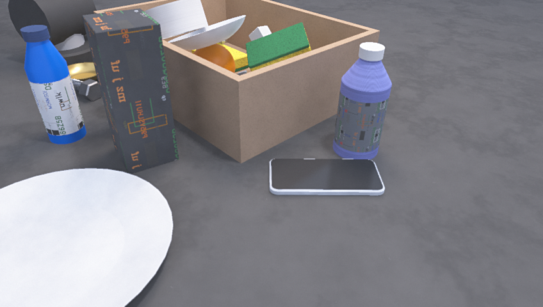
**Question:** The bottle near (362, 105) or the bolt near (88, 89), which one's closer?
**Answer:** The bottle is closer.

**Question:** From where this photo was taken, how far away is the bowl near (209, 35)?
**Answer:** I'd estimate 59 cm.

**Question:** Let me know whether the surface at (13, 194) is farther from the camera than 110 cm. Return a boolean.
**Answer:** false

